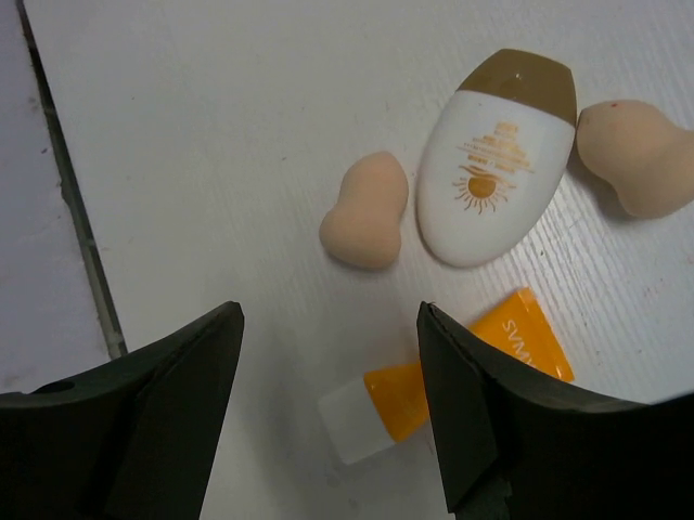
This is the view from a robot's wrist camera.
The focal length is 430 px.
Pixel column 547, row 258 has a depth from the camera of 0.204 m.
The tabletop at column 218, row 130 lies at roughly 0.246 m from the camera.
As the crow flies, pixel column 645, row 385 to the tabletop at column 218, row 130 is 0.256 m.
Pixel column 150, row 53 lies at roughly 0.258 m from the camera.
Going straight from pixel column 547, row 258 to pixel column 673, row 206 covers 0.054 m.
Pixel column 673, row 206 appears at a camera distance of 0.167 m.
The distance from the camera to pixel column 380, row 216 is 0.196 m.
